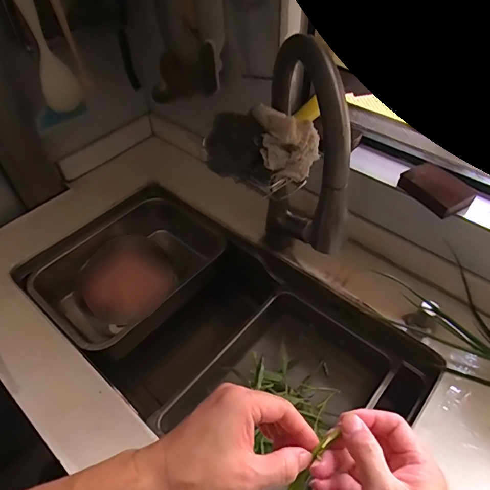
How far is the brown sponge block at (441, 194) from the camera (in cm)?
61.4
